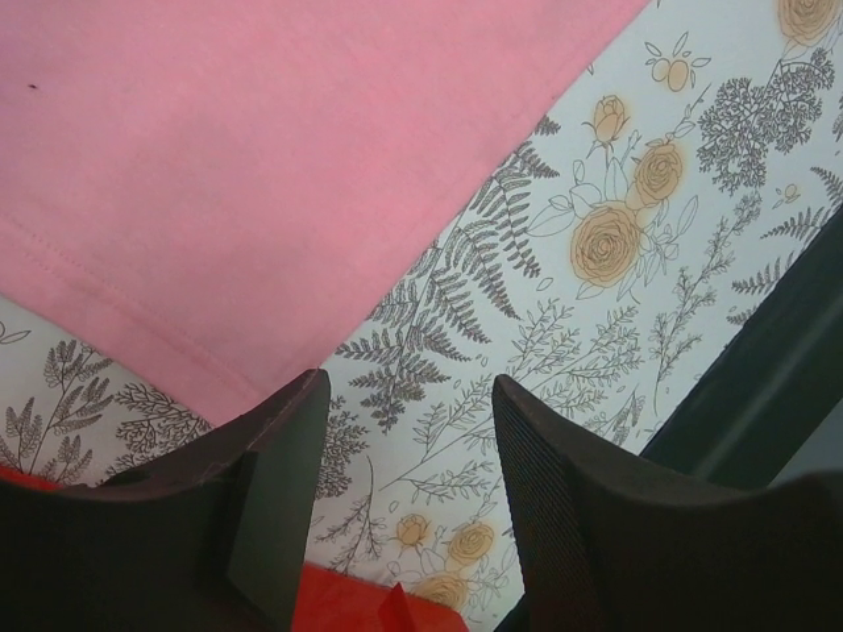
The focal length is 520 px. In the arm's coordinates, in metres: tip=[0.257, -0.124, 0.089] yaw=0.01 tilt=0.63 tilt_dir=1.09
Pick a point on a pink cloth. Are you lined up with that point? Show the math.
Pink cloth: at (227, 171)
Spot straight below the gripper: (350, 308)
Offset right in the image ≈ -0.043 m
Offset up in the image ≈ 0.056 m
Image right, in the arm's axes = (cos(yaw), sin(yaw)) = (cos(0.01), sin(0.01)) = (1.000, 0.010)
Image up, in the arm's axes = (-sin(yaw), cos(yaw)) = (-0.010, 1.000)
Move = offset right × image right + offset up × image up = -0.043 × (1.000, 0.010) + 0.056 × (-0.010, 1.000) = (-0.044, 0.056) m
Target = tip + move = (0.257, -0.124) + (-0.044, 0.056) = (0.213, -0.068) m
Length of the move = √((-0.044)² + 0.056²) = 0.071 m
Lined up (within 0.02 m)? 0.071 ≥ 0.02, so no
